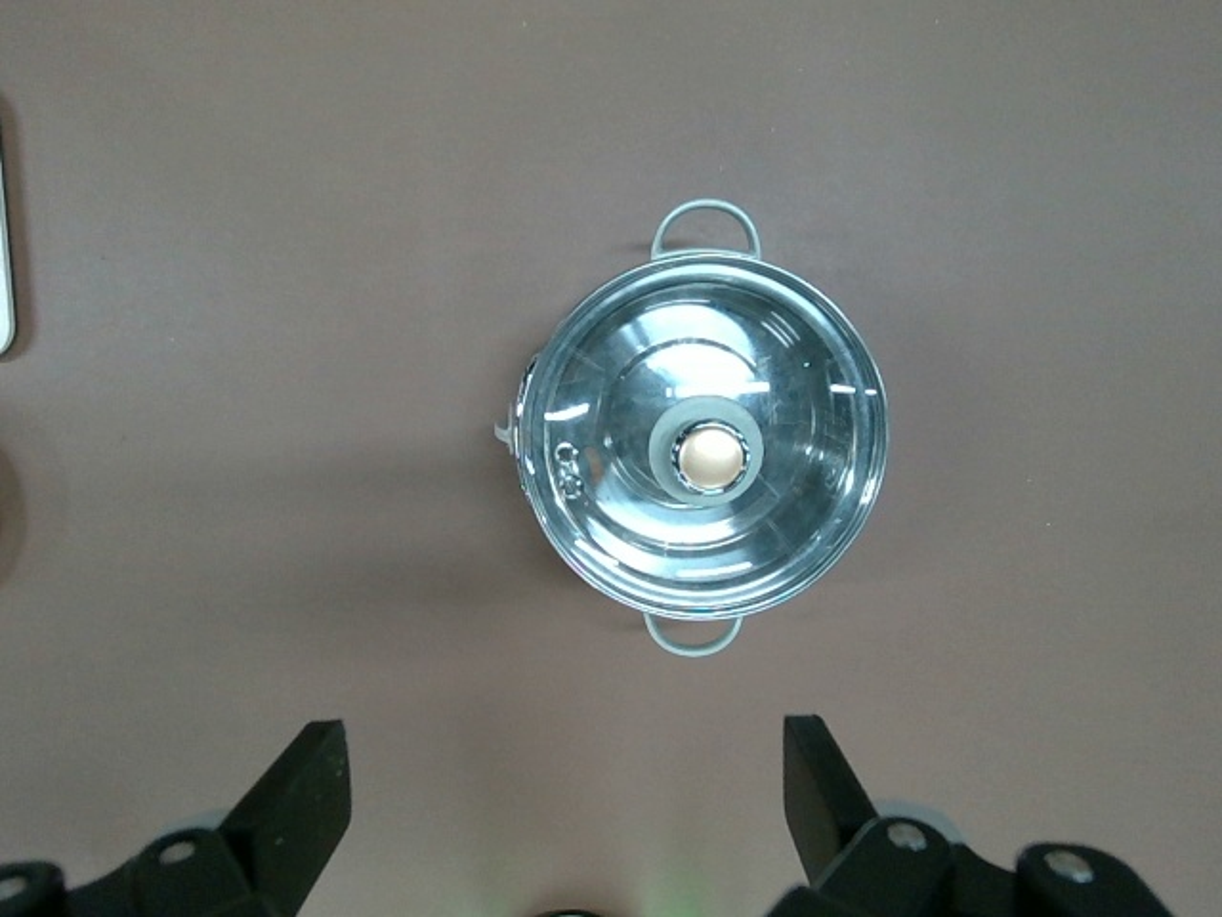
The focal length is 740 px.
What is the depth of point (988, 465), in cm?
61.0
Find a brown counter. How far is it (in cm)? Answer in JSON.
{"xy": [287, 230], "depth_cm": 58.8}
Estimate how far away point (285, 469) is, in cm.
62.0
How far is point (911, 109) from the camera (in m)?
0.56
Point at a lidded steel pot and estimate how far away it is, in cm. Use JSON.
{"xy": [703, 455], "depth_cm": 43.5}
